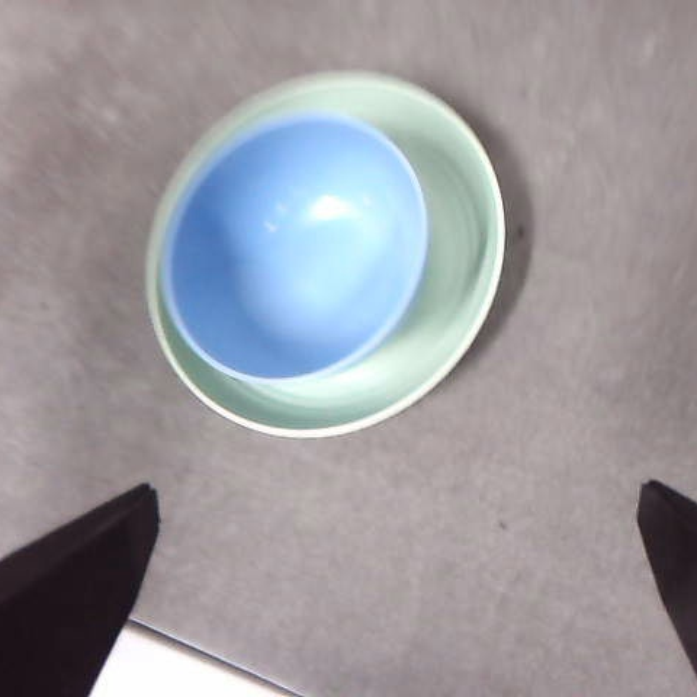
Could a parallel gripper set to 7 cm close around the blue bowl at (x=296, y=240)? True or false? False
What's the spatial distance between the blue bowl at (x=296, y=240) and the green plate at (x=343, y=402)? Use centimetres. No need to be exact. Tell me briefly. Straight line: 10 cm.
